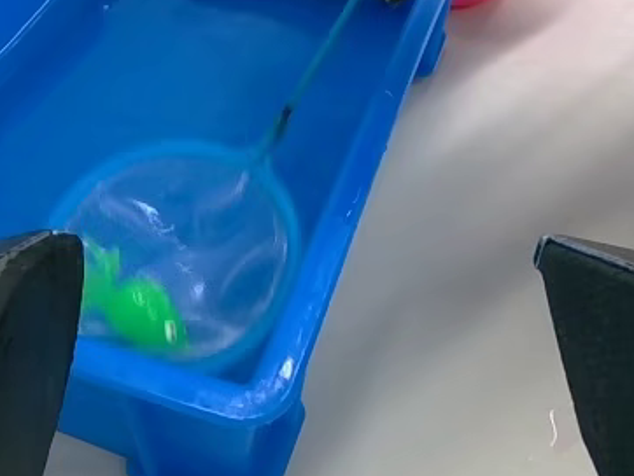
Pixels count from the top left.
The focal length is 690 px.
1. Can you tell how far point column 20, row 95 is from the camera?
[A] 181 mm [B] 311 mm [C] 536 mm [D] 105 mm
B
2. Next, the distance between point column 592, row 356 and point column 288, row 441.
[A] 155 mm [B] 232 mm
A
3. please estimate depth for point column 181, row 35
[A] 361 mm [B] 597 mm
A
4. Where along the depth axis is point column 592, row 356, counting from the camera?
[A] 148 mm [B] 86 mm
B
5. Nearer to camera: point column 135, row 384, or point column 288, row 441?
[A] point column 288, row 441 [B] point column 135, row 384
B
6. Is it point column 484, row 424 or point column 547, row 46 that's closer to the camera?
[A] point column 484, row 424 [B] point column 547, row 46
A
